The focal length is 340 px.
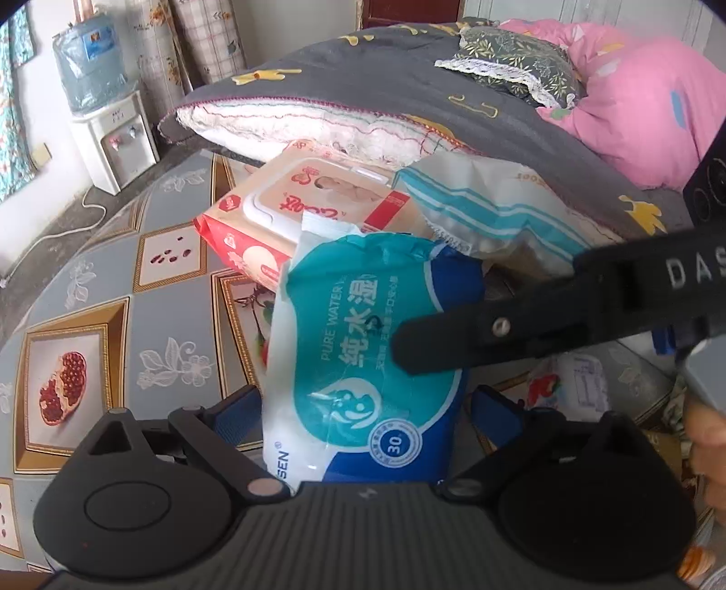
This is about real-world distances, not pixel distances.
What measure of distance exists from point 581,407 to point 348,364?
11.6 cm

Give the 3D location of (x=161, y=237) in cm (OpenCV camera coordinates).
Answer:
(-17.9, -6.2, 25.2)

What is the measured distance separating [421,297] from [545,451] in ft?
0.239

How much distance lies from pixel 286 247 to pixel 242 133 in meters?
0.171

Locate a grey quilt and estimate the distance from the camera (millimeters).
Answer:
(386,86), 321 millimeters

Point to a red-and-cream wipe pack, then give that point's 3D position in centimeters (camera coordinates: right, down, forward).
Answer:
(291, 213), at (-4.5, -5.7, 19.2)

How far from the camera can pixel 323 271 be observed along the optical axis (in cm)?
13.0

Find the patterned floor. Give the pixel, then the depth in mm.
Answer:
[150, 309], 213 mm

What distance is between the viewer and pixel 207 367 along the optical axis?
0.193 metres

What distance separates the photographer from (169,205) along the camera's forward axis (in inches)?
10.85

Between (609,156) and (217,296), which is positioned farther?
(609,156)

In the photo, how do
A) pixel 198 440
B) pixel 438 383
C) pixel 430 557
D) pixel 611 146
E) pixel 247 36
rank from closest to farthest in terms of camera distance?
1. pixel 430 557
2. pixel 198 440
3. pixel 438 383
4. pixel 611 146
5. pixel 247 36

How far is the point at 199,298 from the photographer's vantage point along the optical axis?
22.0cm

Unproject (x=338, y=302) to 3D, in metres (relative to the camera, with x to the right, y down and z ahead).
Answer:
(-0.011, -0.003, 0.127)

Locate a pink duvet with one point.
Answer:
(635, 105)

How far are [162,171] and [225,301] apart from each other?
1254 mm

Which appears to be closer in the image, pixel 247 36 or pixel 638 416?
pixel 638 416

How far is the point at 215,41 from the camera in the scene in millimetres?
1011

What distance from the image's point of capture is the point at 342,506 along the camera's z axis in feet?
0.181

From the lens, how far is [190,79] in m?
1.086

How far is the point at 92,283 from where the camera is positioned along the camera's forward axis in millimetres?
222
